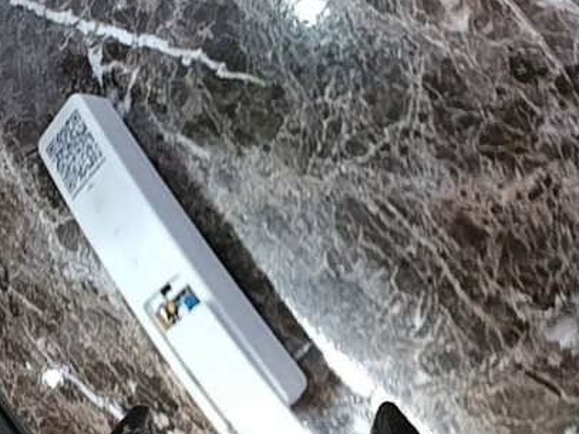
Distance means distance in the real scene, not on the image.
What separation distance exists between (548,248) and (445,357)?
5.0 cm

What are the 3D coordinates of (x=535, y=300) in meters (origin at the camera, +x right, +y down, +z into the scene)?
(0.081, 0.029, 0.146)

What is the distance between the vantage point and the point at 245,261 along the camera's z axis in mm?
183

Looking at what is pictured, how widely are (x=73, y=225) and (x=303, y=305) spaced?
117 mm

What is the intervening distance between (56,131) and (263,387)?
0.13m

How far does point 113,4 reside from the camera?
198mm

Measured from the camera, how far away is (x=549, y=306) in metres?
0.14

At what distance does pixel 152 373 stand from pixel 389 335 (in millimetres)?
107

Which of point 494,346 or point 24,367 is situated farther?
point 24,367

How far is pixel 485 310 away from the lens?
152mm

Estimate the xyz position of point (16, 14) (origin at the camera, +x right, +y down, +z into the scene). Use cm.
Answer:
(-15.1, -11.0, 22.4)

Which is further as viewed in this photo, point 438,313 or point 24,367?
point 24,367

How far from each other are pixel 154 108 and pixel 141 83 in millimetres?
14

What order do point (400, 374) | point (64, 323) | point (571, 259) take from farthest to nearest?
1. point (64, 323)
2. point (400, 374)
3. point (571, 259)

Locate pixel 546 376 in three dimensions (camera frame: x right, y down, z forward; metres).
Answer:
(0.088, 0.055, 0.145)

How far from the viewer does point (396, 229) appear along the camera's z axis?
0.16 metres

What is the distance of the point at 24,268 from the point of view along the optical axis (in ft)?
0.76

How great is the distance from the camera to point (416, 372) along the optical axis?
0.16m

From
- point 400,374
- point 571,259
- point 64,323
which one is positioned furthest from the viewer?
point 64,323

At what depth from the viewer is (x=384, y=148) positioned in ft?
0.53

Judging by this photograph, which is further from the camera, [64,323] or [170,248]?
[64,323]

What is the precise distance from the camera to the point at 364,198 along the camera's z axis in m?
0.16

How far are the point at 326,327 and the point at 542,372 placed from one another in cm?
7.9
